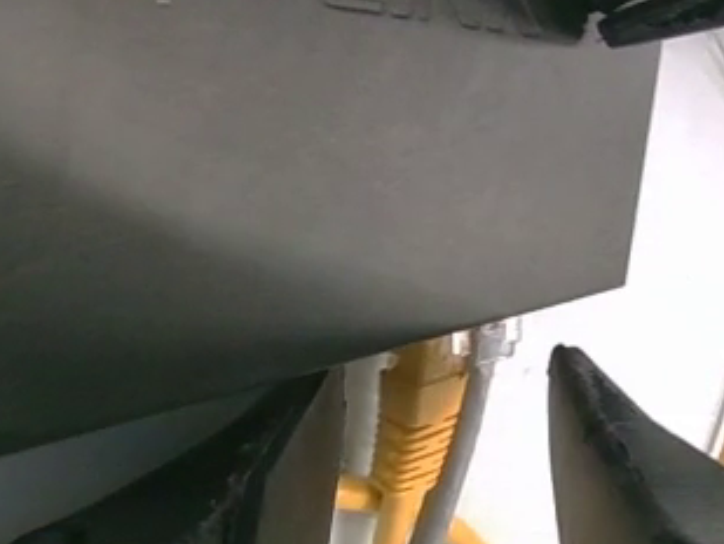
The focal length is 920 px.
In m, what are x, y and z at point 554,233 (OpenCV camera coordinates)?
(0.032, -0.006, 0.149)

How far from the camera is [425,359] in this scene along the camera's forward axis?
0.485 ft

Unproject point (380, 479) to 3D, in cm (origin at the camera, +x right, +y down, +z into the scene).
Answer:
(0.3, 3.6, 15.8)

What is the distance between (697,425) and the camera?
28.9cm

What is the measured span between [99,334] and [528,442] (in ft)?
0.44

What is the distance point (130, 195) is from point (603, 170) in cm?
9.0

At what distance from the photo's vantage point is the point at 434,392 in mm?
152

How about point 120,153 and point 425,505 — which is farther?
point 425,505

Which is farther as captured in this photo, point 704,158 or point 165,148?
point 704,158

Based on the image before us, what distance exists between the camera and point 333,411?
145mm

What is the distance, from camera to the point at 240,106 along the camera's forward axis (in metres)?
0.10

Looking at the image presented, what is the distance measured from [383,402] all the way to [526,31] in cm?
6.4

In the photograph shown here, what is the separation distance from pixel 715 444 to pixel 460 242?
216 mm

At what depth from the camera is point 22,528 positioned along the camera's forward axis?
0.390 feet

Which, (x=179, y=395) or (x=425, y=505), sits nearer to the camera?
(x=179, y=395)

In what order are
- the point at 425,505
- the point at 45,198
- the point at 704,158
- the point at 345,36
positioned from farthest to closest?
the point at 704,158 > the point at 425,505 > the point at 345,36 > the point at 45,198

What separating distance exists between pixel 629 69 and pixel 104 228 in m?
0.10

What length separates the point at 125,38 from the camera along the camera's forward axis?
0.09 meters

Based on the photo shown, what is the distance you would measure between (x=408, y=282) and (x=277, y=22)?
42mm

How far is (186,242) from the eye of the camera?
0.10 m

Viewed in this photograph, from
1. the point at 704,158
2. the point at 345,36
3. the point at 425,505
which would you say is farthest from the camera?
the point at 704,158

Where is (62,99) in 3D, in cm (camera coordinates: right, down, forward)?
(-2.7, -1.6, 8.6)

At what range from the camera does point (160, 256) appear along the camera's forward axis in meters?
0.10
